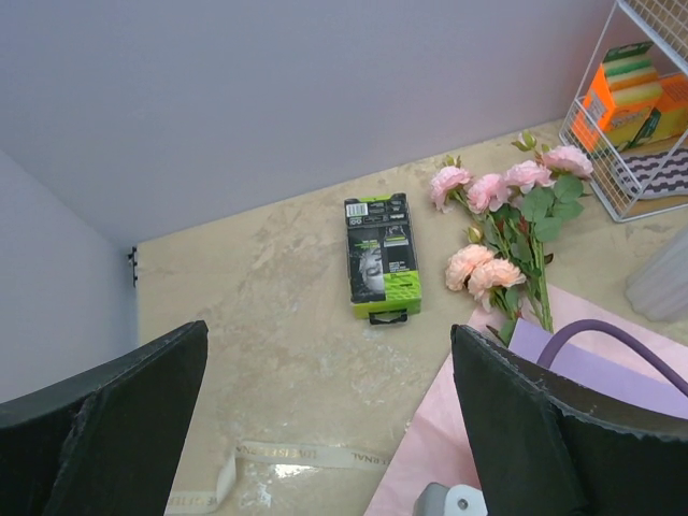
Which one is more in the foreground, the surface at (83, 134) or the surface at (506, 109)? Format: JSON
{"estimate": "surface at (83, 134)"}
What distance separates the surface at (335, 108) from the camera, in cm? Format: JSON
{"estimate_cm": 61.3}
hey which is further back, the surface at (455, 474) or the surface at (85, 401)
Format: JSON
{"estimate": "surface at (455, 474)"}
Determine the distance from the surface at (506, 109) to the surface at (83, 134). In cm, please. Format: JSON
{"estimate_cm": 64.2}
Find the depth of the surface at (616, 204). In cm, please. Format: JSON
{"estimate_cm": 65.3}
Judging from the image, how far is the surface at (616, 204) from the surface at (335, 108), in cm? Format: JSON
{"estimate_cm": 46.2}
